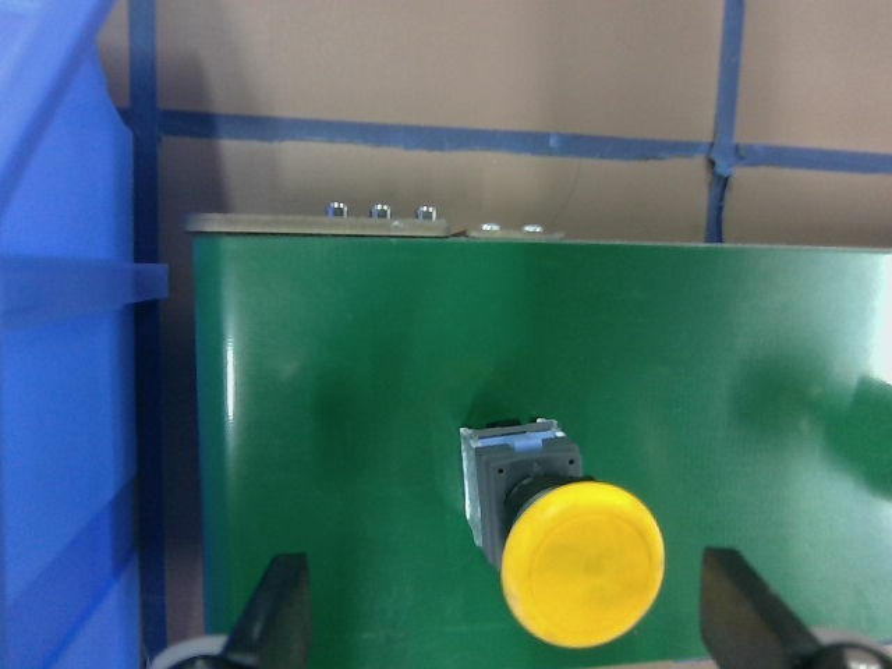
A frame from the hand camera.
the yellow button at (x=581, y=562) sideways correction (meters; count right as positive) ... +0.019
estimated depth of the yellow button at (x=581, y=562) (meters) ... 0.154
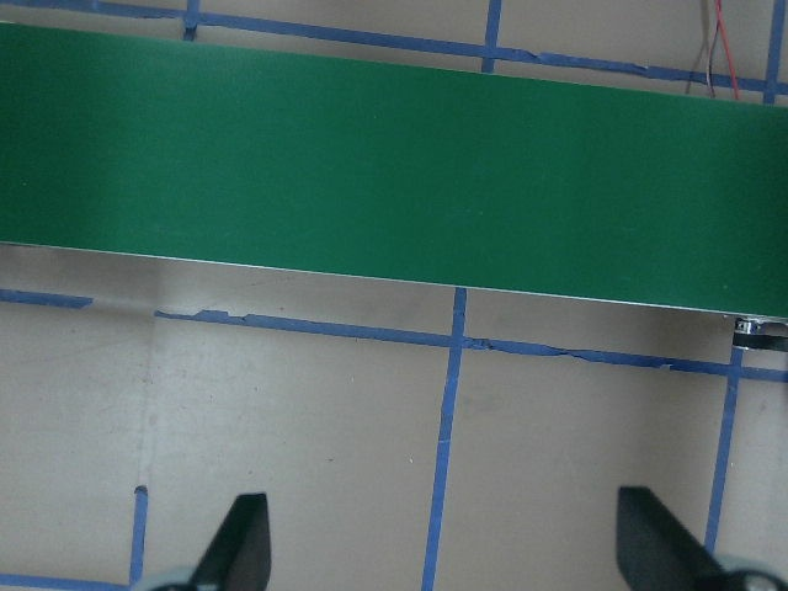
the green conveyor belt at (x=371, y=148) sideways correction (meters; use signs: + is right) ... -0.030
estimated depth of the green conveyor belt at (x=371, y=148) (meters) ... 0.401
